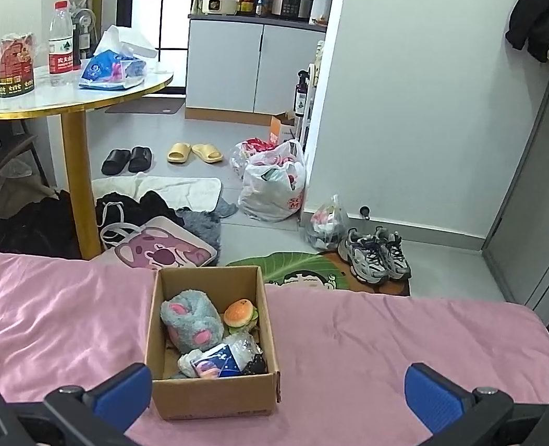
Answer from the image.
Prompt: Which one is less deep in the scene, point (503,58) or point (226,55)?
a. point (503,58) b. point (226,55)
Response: a. point (503,58)

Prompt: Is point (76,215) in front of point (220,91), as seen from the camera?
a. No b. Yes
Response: b. Yes

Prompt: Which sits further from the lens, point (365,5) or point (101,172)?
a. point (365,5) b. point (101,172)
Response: b. point (101,172)

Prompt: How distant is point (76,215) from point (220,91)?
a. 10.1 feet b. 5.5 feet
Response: b. 5.5 feet

